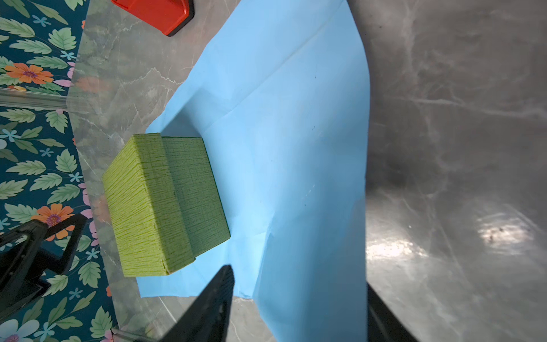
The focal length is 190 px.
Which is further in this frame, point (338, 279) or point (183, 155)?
point (183, 155)

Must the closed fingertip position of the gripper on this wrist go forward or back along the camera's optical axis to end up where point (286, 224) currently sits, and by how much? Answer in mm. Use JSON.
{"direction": "forward", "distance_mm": 89}

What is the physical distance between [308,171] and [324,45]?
0.094m

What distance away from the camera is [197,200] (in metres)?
0.213

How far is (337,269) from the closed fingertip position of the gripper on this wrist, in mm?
27

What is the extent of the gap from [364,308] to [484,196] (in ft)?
0.324

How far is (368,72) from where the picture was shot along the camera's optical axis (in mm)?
132

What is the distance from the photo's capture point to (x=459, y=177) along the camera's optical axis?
0.371ft

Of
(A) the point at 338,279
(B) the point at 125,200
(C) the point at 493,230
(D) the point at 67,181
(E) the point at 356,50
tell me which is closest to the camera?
(A) the point at 338,279

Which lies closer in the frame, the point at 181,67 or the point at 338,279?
the point at 338,279

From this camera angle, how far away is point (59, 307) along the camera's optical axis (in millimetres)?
543

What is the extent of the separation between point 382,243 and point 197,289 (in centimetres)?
28.7

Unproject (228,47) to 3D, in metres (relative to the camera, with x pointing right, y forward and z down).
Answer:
(-0.061, 0.201, -0.117)

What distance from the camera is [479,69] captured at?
0.341 feet

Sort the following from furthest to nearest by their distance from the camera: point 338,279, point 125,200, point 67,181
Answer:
point 67,181, point 125,200, point 338,279

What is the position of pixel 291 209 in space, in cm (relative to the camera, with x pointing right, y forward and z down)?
(0.5, 17.8, 3.9)

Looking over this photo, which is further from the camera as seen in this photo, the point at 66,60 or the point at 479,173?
the point at 66,60

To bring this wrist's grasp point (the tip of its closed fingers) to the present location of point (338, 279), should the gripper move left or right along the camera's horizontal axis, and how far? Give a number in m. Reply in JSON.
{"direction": "right", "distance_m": 0.025}

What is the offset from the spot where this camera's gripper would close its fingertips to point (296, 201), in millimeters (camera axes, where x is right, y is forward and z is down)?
(10, 80, -20)

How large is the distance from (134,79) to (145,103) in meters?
0.054

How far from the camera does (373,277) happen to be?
0.146 metres

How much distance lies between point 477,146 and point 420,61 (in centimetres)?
5.7

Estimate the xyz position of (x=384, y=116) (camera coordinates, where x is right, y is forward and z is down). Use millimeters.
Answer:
(67, 131, -31)

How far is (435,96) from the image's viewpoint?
0.379ft

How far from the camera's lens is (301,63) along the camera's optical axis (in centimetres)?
15.8

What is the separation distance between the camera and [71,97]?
1.969ft

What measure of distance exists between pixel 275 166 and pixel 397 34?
12.9cm
